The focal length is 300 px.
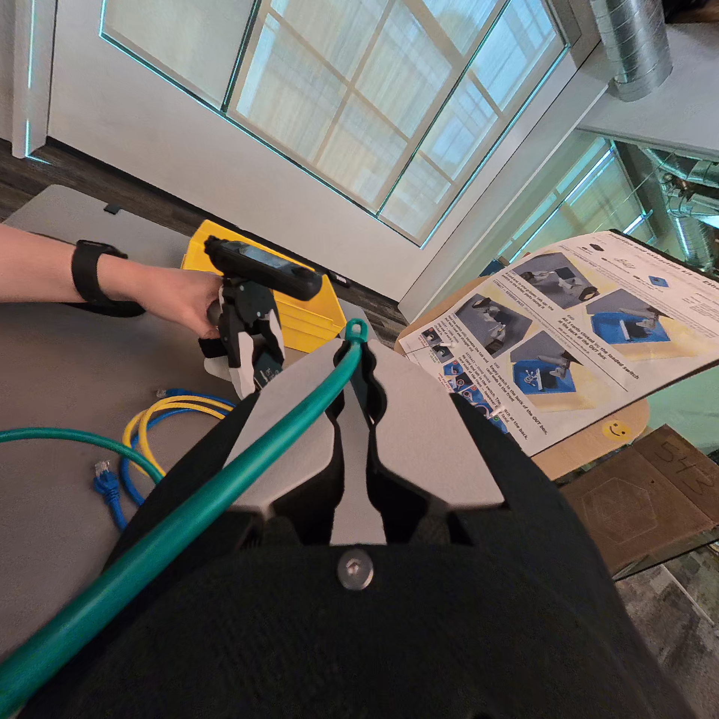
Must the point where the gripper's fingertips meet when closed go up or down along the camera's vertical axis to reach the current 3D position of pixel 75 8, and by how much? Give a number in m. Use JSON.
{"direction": "up", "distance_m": 1.996}

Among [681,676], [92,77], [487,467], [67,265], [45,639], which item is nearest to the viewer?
[45,639]

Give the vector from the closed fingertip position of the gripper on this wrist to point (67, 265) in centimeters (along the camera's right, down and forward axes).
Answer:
(-29.0, -8.7, 15.6)

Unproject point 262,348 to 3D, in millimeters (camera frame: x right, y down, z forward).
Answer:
(-133, -15, 414)

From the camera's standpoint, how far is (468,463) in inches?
2.87

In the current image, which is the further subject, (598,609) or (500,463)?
(500,463)

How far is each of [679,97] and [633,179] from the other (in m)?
1.974

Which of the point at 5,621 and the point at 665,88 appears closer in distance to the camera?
the point at 5,621

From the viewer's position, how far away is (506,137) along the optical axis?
2976mm

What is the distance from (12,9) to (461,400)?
9.548ft

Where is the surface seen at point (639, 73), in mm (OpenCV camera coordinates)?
(2104, -2149, 2270)

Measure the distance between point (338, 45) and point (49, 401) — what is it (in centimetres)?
303.3

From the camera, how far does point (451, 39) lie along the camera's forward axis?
7.871 feet

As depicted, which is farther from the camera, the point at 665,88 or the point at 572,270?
the point at 665,88

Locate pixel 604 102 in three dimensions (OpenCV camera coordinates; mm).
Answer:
(2131, -2235, 2619)

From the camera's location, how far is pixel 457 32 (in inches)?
93.91

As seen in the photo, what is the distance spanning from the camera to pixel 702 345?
13.73 inches

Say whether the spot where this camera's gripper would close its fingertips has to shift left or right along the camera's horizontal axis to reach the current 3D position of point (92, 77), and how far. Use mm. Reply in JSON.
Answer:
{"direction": "left", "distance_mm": 1686}

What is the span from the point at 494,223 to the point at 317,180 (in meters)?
1.838

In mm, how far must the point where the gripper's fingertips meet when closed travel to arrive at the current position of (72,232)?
638

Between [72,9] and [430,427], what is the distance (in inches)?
121.13

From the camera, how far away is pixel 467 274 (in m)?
3.635

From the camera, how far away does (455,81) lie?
259.8 centimetres

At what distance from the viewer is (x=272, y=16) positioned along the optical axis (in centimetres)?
202.3

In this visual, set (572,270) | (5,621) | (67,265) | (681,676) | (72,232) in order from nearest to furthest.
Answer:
(5,621) → (67,265) → (572,270) → (72,232) → (681,676)

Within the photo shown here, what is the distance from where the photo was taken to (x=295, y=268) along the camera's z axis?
31.9cm

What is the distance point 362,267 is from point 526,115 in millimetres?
2102
